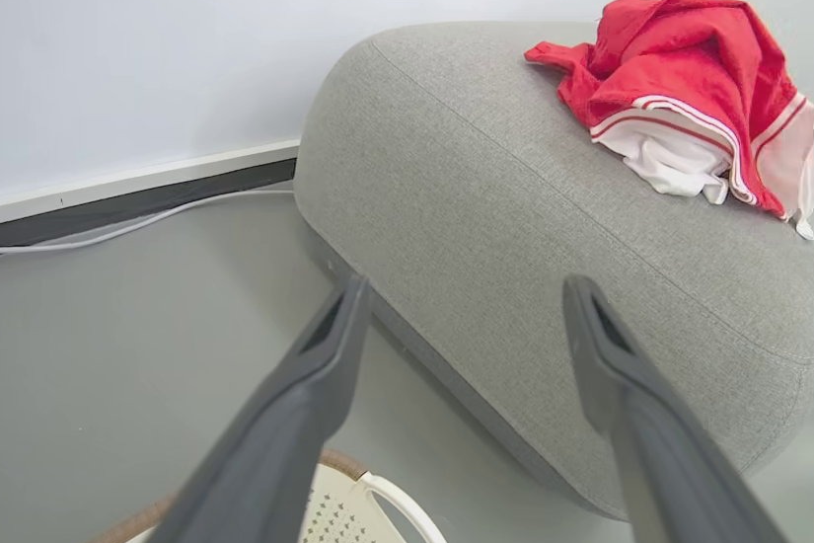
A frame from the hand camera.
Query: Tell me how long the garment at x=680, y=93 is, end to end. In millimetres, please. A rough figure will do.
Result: Approximately 261 mm
